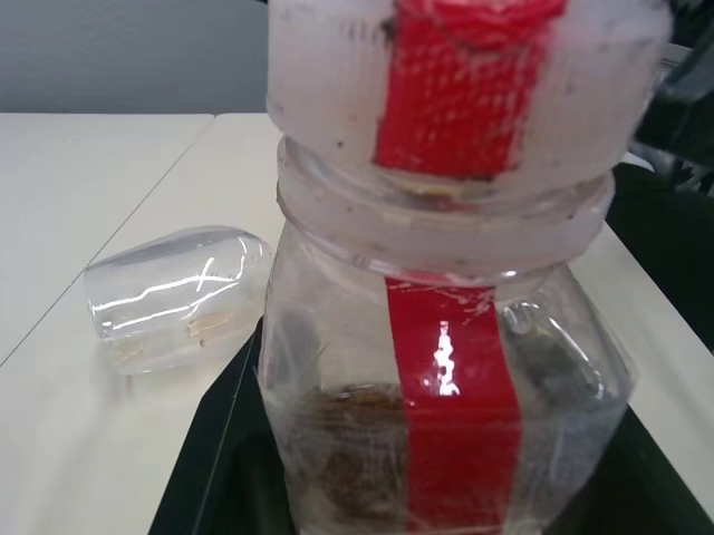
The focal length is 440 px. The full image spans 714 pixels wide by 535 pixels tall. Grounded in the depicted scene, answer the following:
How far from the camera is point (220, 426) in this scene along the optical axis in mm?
63

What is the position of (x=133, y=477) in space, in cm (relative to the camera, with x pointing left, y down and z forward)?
(9.7, 9.0, 18.8)

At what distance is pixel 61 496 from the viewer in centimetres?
18.2

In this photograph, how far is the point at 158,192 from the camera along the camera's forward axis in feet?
1.301

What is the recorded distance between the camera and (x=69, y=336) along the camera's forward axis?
254 millimetres

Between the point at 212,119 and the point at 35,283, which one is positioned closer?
the point at 35,283

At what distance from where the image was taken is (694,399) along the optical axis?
23.0 centimetres

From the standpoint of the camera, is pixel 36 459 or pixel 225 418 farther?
pixel 36 459

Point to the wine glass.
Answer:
[180, 295]

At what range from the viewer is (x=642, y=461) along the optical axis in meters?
0.063

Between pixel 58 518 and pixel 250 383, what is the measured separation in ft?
0.569

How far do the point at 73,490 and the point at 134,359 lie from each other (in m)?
0.059

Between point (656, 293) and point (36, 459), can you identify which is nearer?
point (36, 459)

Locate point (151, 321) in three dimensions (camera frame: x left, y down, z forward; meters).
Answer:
(0.099, 0.025, 0.211)

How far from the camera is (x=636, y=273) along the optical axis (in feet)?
1.010

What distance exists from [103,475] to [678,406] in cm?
28.1

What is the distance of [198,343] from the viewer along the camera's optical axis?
22.3 cm

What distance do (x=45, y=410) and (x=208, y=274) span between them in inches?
4.11
